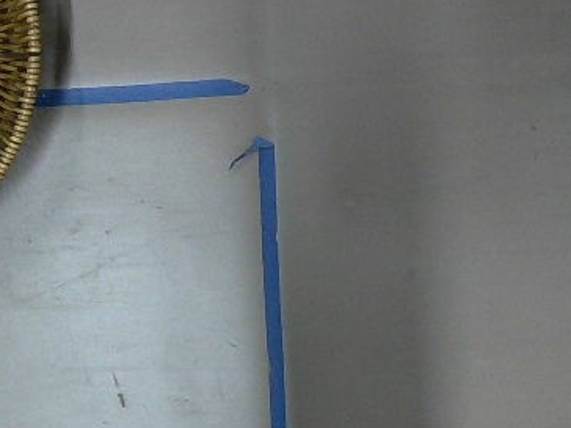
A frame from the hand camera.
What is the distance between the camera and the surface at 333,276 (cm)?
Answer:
45.8 cm
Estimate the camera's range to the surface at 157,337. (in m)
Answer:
0.459 m
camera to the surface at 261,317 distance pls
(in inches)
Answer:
18.1 in
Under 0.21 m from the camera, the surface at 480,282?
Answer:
no
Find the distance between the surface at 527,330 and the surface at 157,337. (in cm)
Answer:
23.4 cm
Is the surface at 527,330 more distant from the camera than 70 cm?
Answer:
no
